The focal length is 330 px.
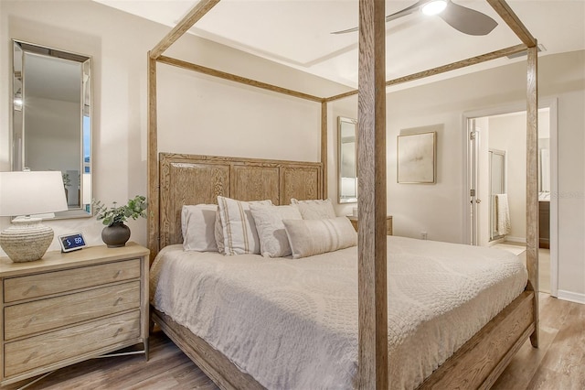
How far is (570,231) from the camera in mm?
3328

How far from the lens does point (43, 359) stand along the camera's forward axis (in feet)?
6.05

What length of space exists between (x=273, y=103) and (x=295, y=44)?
27.6 inches

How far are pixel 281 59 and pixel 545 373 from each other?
3.46 metres

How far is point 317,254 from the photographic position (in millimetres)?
2391

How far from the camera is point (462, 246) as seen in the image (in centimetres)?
259

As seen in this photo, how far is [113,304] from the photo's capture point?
2.08m

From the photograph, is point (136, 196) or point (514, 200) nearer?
point (136, 196)

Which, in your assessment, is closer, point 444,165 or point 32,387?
point 32,387

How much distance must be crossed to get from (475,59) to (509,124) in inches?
195

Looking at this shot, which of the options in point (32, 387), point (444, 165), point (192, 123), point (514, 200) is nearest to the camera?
point (32, 387)

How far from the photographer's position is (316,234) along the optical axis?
2.40 meters

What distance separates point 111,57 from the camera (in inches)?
99.7

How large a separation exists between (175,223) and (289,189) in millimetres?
1313

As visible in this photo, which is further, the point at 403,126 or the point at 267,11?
the point at 403,126

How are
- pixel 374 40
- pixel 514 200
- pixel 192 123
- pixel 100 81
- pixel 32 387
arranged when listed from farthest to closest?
pixel 514 200, pixel 192 123, pixel 100 81, pixel 32 387, pixel 374 40

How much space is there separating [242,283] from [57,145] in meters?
1.71

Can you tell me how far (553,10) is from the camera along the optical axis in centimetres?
255

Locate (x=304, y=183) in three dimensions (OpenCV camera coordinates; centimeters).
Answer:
(14, -13, 376)

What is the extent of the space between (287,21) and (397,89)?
2.45 m

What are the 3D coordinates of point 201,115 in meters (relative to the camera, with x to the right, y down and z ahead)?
(-0.85, -0.74, 3.05)

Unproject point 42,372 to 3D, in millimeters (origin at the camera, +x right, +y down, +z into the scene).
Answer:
(-1411, 998, 1834)

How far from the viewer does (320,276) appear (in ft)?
5.86
